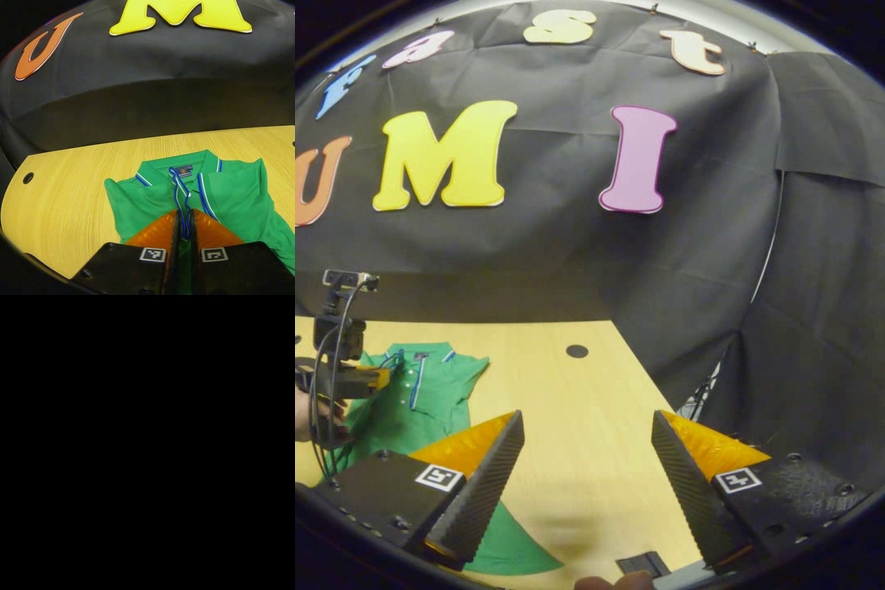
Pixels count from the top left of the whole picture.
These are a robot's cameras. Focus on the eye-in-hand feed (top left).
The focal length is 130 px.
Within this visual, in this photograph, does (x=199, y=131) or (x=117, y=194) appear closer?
(x=117, y=194)

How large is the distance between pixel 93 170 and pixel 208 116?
0.292 m

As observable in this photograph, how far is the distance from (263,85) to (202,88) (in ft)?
0.571

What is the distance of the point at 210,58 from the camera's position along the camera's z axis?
18.3cm

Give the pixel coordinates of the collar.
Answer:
(185,163)

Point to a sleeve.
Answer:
(179,192)

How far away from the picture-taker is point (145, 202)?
0.605ft

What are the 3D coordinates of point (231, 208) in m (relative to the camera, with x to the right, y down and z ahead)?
(0.109, 0.097, 0.135)

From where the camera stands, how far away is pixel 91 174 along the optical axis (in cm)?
25.6

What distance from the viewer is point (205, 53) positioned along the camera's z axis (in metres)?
0.177

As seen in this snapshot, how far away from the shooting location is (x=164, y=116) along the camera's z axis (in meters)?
0.282

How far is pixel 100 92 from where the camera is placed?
9.59 inches

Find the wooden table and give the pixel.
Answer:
(67, 205)

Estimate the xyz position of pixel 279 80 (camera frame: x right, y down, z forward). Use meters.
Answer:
(0.313, -0.208, 0.161)

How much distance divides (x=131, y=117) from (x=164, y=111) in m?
0.076

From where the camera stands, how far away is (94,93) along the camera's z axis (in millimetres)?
245

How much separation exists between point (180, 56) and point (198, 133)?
0.209 metres

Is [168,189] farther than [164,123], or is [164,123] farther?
[164,123]

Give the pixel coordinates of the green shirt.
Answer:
(234, 197)

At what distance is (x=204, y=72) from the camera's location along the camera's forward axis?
0.203 metres
